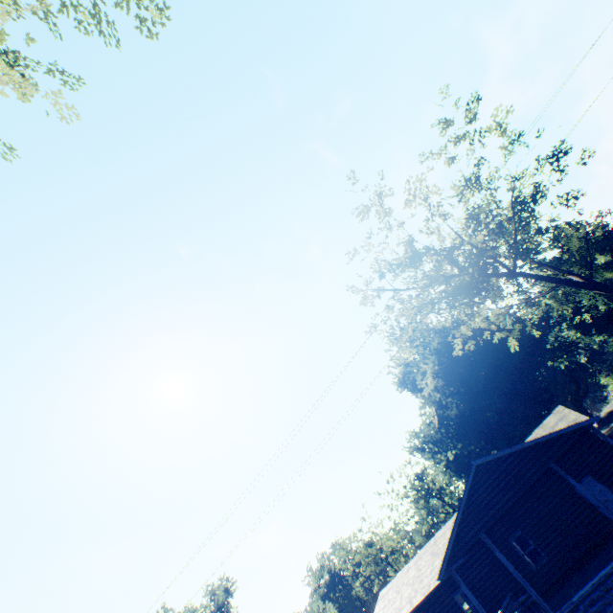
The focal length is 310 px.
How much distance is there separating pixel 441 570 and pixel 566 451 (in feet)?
31.4

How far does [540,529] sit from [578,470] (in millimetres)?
4025

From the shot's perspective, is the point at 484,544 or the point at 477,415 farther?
the point at 477,415

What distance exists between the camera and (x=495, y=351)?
44.0 m

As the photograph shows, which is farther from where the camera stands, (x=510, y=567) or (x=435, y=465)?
(x=435, y=465)

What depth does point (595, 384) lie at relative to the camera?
236ft

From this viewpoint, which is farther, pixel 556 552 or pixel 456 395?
pixel 456 395

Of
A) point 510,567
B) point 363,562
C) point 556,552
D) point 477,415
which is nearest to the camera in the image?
point 510,567

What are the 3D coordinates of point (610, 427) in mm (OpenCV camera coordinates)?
(38416, 15306, 38719)

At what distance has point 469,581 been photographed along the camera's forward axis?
1892cm

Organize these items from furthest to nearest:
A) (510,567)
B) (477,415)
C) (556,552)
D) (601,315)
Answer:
(601,315) → (477,415) → (556,552) → (510,567)

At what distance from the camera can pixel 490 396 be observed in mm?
36719

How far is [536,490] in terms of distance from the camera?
1844cm

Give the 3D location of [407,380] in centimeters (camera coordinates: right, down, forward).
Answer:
(1497, 1100, 4541)

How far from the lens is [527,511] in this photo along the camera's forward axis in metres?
18.4

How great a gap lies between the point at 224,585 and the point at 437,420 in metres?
63.7

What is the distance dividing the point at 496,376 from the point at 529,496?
25.6 m

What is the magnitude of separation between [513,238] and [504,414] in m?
25.0

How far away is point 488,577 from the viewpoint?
18.5 m

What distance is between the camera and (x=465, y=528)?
1603 cm

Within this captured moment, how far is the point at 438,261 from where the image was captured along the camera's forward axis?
1920cm

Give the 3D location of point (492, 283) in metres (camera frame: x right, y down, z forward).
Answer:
(13.58, -1.64, 22.34)

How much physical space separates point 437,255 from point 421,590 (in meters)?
21.5
